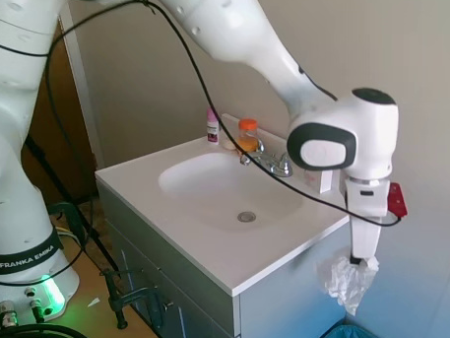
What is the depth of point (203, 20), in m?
0.51
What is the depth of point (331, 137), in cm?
58.5
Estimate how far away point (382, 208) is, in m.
0.61
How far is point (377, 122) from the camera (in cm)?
58.2
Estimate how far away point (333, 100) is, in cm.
69.9
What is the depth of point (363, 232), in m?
0.63
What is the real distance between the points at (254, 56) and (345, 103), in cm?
15.8
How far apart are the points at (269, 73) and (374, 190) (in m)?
0.27
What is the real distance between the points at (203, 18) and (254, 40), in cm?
7.7
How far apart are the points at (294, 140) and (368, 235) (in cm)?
19.4
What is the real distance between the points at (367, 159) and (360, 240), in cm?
13.3
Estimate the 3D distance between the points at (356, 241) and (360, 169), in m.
0.12
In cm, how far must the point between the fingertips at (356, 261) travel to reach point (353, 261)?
1.3
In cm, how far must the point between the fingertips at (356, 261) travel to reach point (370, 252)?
14.8
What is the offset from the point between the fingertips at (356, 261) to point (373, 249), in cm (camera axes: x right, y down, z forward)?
-0.2, -4.0, -14.7
